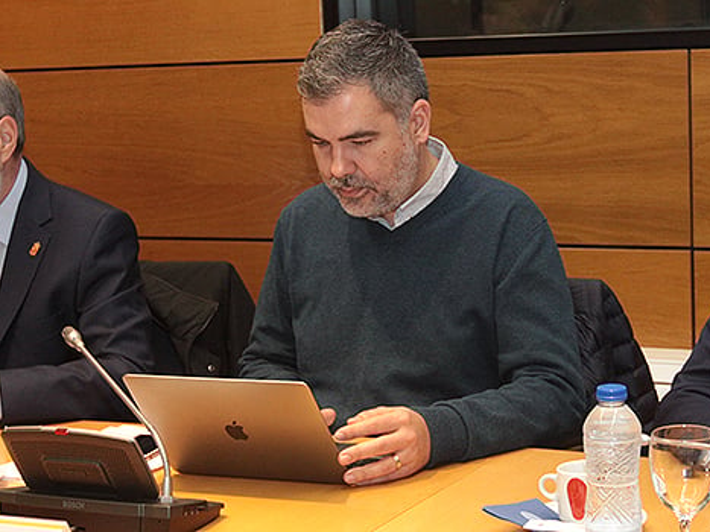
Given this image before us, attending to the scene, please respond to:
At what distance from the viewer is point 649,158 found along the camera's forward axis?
3.62 m

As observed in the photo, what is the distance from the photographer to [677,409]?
2342 mm

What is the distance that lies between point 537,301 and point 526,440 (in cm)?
31

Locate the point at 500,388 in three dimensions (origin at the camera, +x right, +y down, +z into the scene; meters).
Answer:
(0.27, 0.23, 2.45)

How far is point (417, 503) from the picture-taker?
2035 mm

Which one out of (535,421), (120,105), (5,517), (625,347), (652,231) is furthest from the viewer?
(120,105)

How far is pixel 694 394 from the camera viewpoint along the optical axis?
239 cm

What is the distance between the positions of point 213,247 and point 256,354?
1.46 meters

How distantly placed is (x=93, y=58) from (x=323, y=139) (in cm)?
197

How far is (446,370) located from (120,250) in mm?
870

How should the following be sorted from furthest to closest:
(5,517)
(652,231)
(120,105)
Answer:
(120,105)
(652,231)
(5,517)

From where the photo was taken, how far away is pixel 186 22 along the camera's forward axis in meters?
4.19

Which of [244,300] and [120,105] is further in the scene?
[120,105]

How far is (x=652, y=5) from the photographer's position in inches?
142

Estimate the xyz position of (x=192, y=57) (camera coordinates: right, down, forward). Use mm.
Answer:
(-506, -652, 4201)

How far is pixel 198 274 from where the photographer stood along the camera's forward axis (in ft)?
10.2

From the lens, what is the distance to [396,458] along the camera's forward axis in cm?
214

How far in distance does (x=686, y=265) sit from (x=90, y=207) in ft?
5.30

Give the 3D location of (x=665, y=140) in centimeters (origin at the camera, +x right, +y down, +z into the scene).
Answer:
(84, -34, 359)

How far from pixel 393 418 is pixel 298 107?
2056 mm

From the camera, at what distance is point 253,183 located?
4.18 meters

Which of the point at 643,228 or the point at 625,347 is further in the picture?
the point at 643,228

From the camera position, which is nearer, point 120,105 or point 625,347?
point 625,347
